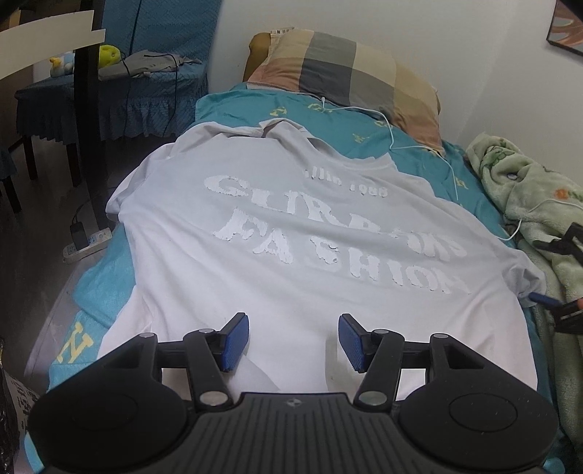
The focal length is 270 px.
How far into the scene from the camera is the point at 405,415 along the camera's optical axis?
51 millimetres

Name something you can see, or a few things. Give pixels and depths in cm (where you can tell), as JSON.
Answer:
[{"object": "white cable", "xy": [421, 146]}, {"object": "blue-covered chair", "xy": [127, 91], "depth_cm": 62.7}, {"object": "pale grey T-shirt", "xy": [291, 255], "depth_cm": 26.3}, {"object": "teal bed sheet", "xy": [364, 127], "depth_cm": 67.0}, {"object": "power strip", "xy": [95, 244], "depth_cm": 65.7}, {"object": "pale green fleece blanket", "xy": [528, 190]}]

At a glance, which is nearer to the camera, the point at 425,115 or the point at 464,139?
the point at 425,115

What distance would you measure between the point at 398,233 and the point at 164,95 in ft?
2.673

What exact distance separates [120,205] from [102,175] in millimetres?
494

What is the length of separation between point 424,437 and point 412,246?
0.285 metres

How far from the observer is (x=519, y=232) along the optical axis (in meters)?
0.504

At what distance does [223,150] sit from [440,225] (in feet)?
1.068

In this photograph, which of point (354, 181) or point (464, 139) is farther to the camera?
point (464, 139)

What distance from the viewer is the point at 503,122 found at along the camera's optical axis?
90.0 centimetres

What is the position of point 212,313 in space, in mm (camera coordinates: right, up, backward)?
(-61, -46, -192)

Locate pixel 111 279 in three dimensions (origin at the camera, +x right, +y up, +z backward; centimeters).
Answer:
(-17.0, -2.6, -21.1)

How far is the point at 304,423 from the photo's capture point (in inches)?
2.01

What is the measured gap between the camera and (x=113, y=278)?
212 mm

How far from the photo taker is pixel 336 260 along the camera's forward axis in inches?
10.53

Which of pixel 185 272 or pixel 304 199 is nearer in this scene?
pixel 185 272

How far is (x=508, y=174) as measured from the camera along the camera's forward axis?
639 mm

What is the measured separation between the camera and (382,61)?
827mm
